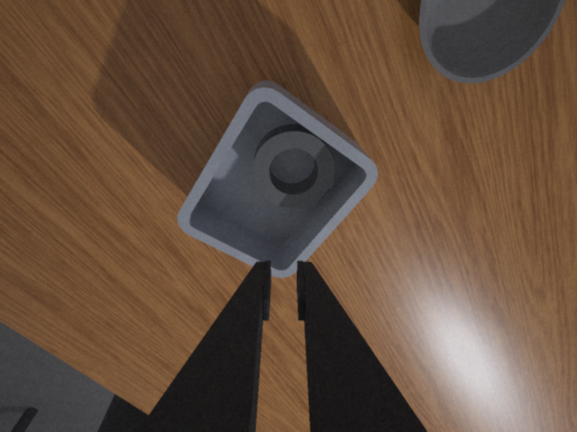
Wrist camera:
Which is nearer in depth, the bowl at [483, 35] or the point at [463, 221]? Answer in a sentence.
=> Between the bowl at [483, 35] and the point at [463, 221], the one more in the foreground is the bowl at [483, 35].
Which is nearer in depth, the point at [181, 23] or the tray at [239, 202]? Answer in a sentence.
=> Between the point at [181, 23] and the tray at [239, 202], the one more in the foreground is the point at [181, 23].
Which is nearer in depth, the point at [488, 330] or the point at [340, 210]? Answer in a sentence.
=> Between the point at [488, 330] and the point at [340, 210], the one more in the foreground is the point at [340, 210].
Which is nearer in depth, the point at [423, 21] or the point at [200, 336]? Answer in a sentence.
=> Between the point at [423, 21] and the point at [200, 336], the one more in the foreground is the point at [423, 21].
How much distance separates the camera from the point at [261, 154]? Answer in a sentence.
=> Looking through the camera, the point at [261, 154] is about 183 mm away.
